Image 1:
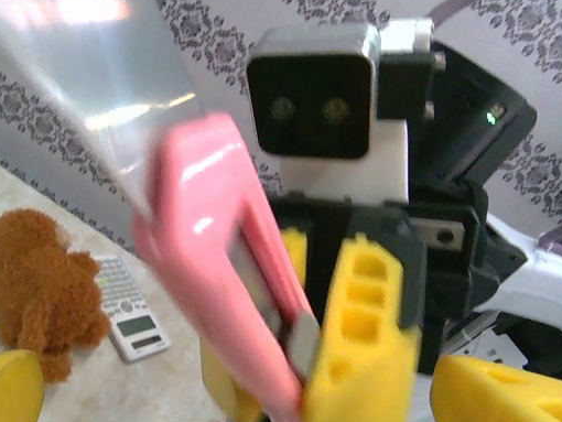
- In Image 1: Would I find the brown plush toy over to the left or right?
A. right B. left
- B
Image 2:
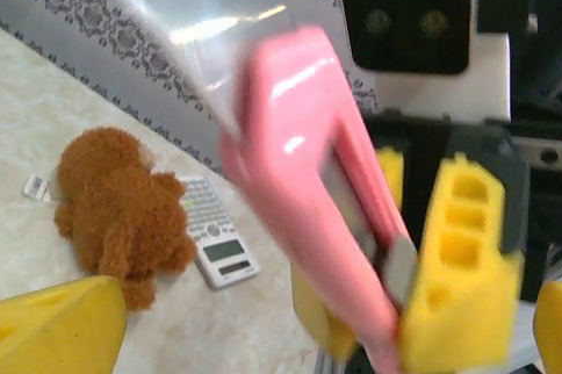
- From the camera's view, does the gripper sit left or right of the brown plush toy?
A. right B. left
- A
